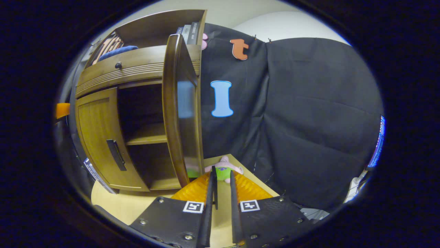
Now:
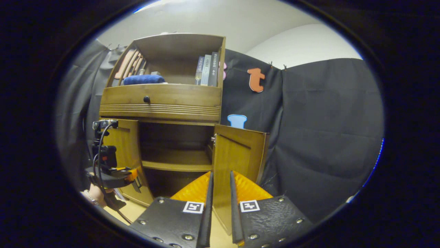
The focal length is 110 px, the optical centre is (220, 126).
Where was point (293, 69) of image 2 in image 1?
[278, 42]
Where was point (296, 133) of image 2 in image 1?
[285, 101]
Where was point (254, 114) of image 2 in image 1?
[239, 80]
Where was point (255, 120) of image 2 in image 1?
[240, 86]
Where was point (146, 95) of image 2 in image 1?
[118, 62]
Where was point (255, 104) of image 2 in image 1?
[239, 71]
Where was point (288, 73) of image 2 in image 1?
[273, 45]
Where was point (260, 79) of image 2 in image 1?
[244, 48]
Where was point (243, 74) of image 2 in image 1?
[225, 44]
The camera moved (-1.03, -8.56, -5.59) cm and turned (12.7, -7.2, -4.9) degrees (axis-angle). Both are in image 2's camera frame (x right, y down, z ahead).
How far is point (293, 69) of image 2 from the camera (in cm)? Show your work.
Same point in image 1: (278, 42)
Lens distortion: too large to triangulate
Depth by eye: about 85.6 cm
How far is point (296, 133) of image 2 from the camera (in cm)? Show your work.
Same point in image 1: (285, 101)
Lens distortion: too large to triangulate
Depth by eye: about 77.9 cm
